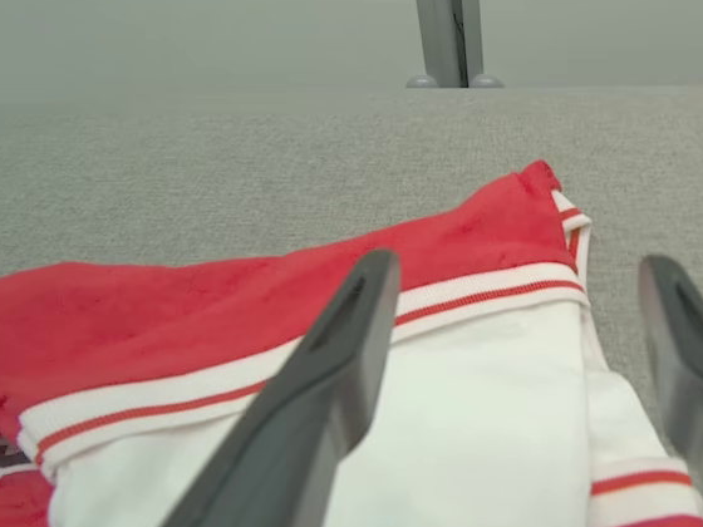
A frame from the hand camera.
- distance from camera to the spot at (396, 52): 26.4 inches.
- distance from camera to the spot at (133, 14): 28.8 inches.
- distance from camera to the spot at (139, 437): 7.4 inches.
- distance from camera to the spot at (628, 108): 12.4 inches.
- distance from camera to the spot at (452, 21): 25.1 inches.
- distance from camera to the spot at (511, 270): 7.9 inches.
